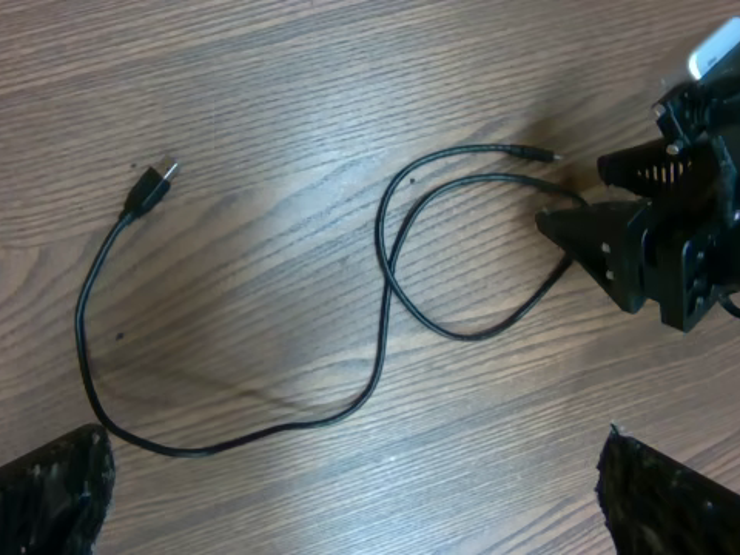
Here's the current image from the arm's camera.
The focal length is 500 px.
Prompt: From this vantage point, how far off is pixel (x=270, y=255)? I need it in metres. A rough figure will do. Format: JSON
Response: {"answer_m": 0.32}

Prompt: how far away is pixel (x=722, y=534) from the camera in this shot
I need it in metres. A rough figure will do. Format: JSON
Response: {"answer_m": 0.07}

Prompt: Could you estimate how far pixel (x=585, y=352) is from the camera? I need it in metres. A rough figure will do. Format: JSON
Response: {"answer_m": 0.37}

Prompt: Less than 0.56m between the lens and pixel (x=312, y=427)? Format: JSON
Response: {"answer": true}

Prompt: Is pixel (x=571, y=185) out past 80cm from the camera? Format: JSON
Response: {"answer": false}

